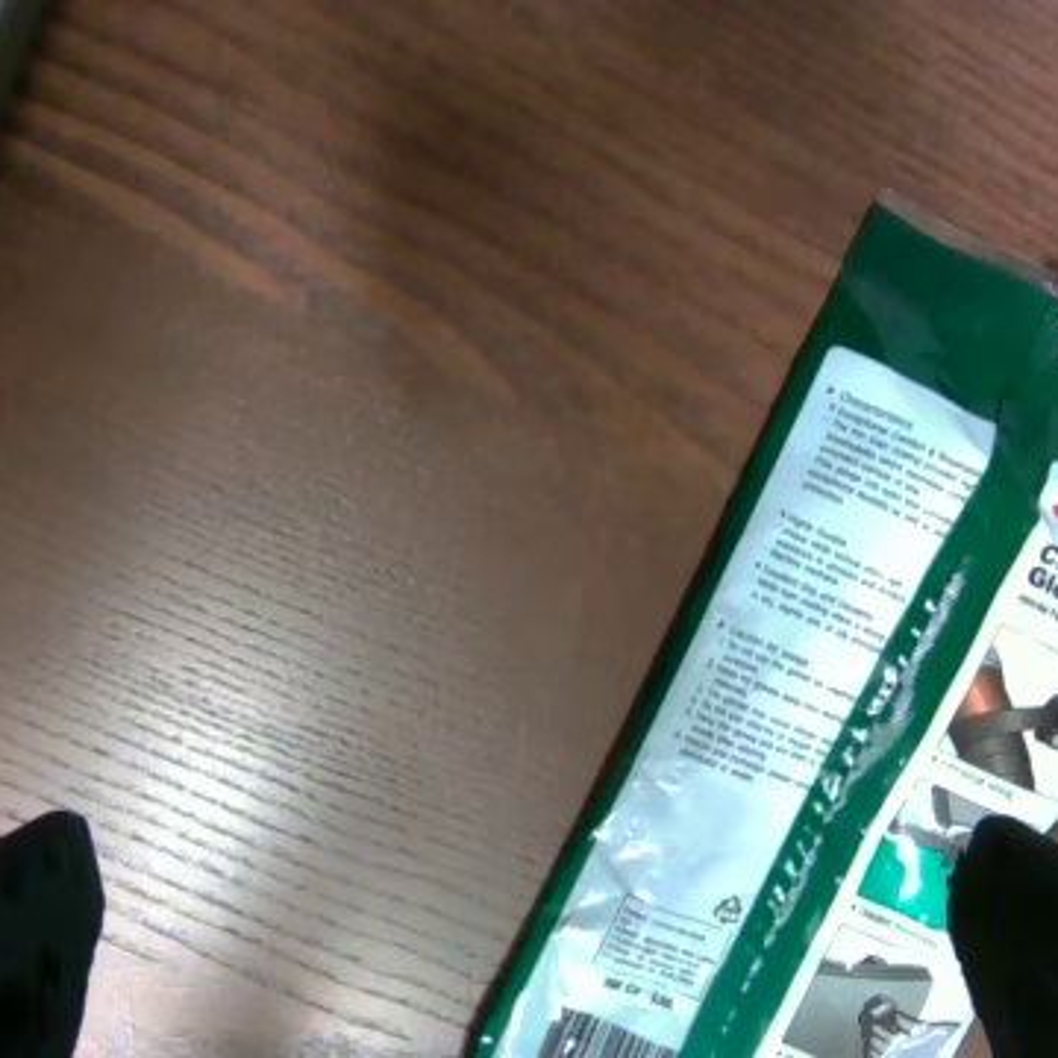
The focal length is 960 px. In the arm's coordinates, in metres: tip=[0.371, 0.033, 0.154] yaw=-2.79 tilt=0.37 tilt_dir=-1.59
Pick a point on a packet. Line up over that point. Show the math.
Packet: at (1003, 471)
Spot straight below the gripper: (430, 590)
Gap right in the image ≈ 0.152 m
Gap up in the image ≈ 0.034 m
Image right, in the arm's axes = (cos(yaw), sin(yaw)) = (cos(-2.79), sin(-2.79)) = (-0.939, -0.344)
Image up, in the arm's axes = (-sin(yaw), cos(yaw)) = (0.344, -0.939)
Move = gap right · image right + gap up · image up = 0.152 · (-0.939, -0.344) + 0.034 · (0.344, -0.939) = (-0.131, -0.084) m
Goal = tip + move = (0.371, 0.033) + (-0.131, -0.084) = (0.240, -0.051) m
Length of the move = √((-0.131)² + (-0.084)²) = 0.156 m
Lined up before moving (within 0.02 m)? 0.156 ≥ 0.02, so no
